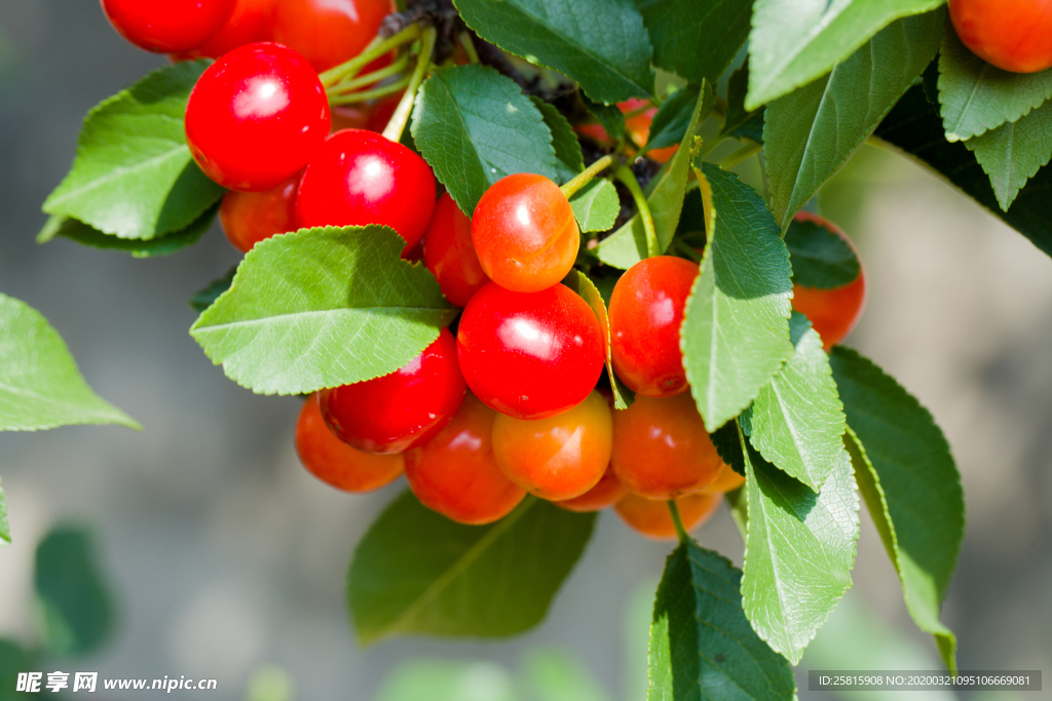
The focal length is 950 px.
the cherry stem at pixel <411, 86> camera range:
13.5 centimeters
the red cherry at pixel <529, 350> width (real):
1.8 centimeters
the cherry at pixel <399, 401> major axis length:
1.8 centimeters
